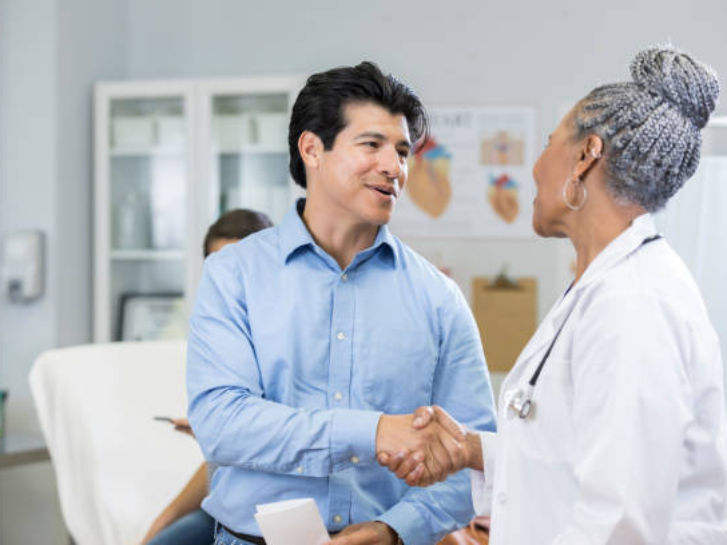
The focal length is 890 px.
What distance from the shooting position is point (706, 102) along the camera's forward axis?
118 centimetres

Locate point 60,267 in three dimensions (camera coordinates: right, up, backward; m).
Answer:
(-1.23, 0.02, -3.60)

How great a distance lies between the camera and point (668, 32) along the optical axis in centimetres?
365

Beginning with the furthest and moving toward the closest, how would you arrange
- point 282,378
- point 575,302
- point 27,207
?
1. point 27,207
2. point 282,378
3. point 575,302

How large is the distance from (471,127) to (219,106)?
3.47ft

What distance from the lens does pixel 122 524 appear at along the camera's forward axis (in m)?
2.19

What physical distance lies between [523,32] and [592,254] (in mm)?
2774

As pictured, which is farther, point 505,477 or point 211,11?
point 211,11

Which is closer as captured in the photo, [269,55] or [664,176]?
[664,176]

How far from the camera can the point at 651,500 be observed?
99cm

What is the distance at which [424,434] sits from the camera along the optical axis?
136 cm

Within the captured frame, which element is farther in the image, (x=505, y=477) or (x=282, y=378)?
(x=282, y=378)

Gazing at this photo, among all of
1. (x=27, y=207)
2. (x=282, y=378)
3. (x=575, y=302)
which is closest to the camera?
(x=575, y=302)

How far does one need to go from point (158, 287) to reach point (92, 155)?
0.63 metres

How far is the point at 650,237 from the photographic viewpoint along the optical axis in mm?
1132

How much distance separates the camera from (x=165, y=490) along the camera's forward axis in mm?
2251

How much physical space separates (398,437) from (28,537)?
110 inches

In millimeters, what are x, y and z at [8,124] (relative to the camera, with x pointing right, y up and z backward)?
(-1436, 598, -3590)

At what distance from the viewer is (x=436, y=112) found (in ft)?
12.5

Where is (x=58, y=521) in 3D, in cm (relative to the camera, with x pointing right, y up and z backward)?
(-123, -100, -358)

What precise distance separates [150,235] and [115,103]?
22.7 inches

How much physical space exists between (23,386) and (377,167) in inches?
102

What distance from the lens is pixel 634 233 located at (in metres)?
1.13
